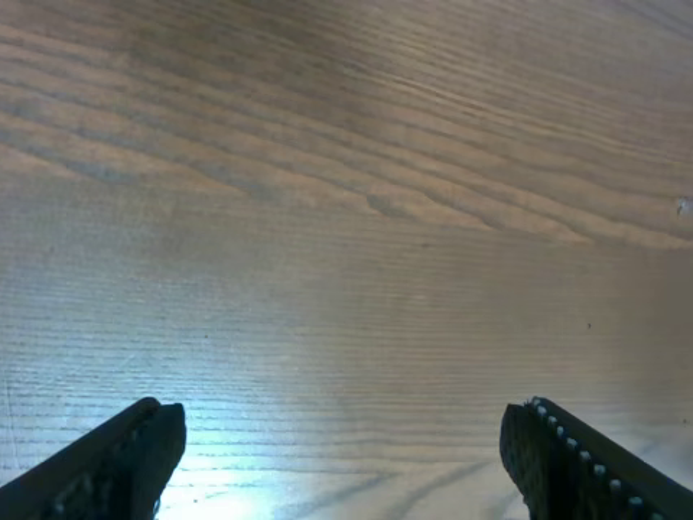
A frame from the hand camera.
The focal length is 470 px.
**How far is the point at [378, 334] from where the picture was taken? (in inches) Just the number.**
13

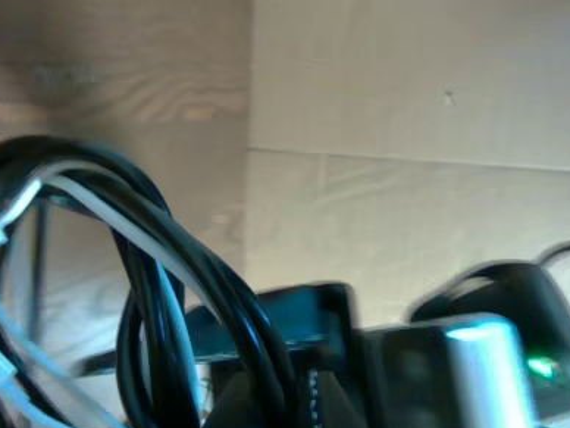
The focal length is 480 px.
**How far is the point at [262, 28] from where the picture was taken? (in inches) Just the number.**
35

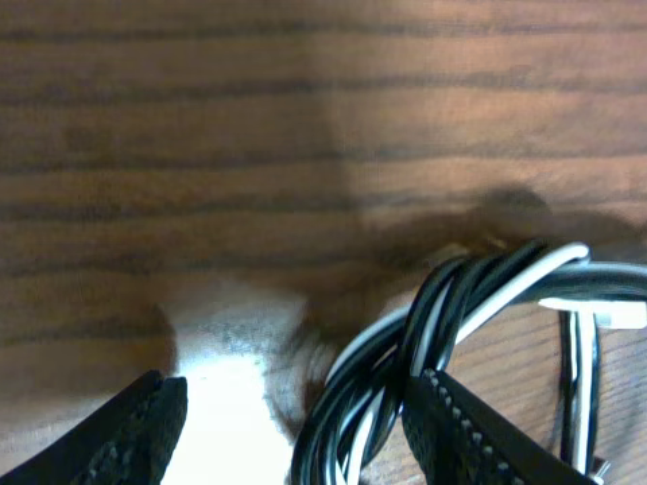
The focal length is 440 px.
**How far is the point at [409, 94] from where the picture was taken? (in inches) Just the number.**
4

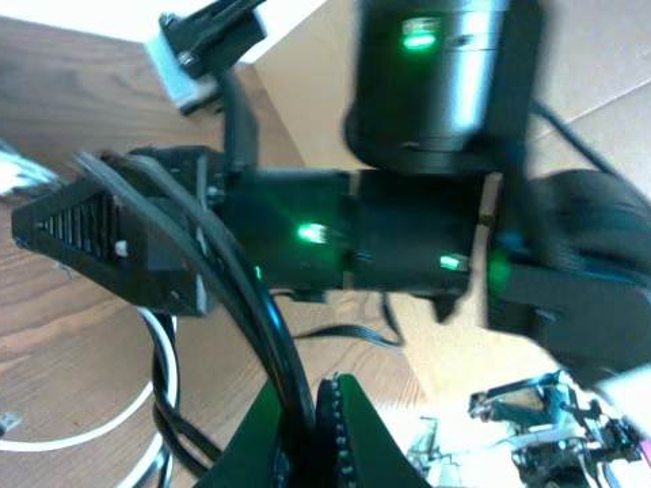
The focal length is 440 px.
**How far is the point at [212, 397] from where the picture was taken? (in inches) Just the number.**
20

